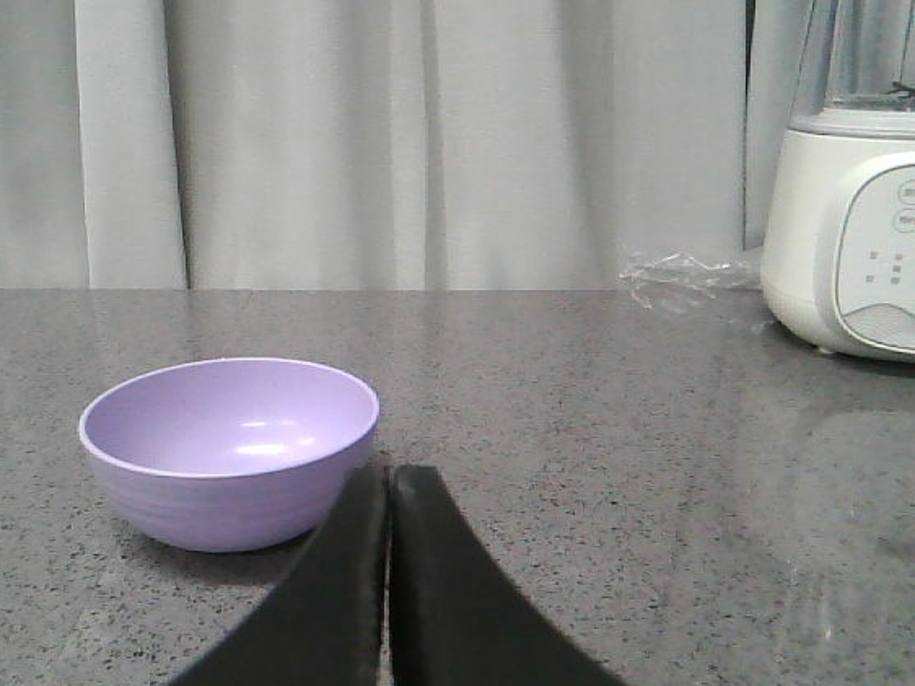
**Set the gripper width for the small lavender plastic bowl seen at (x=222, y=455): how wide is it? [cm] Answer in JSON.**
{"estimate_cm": 11.4}

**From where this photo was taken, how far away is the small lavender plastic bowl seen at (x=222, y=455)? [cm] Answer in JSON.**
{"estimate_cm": 41.4}

